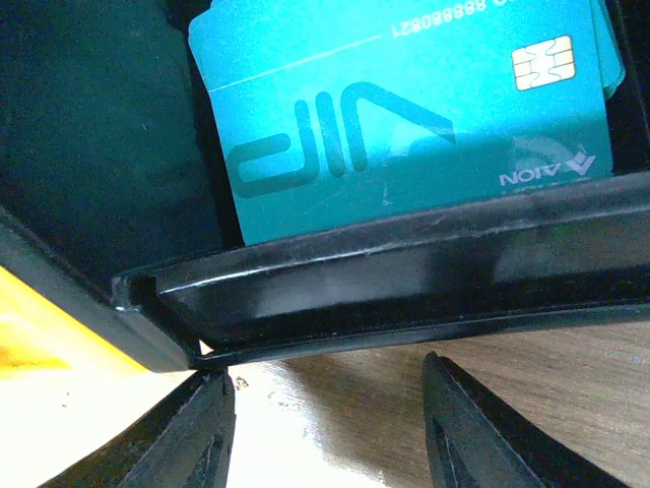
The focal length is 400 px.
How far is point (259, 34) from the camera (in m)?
0.09
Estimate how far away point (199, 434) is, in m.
0.08
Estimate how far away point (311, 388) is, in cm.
10.8
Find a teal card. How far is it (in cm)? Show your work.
Pixel: (362, 111)
Opposite edges: (218, 126), (604, 52)
Size in the image = √((604 - 218)² + (126 - 52)²) = 393 px
Actual size ≈ 8.6 cm
Depth = focal length · actual size / size in the image = 400 · 8.6 / 393 = 8.8 cm
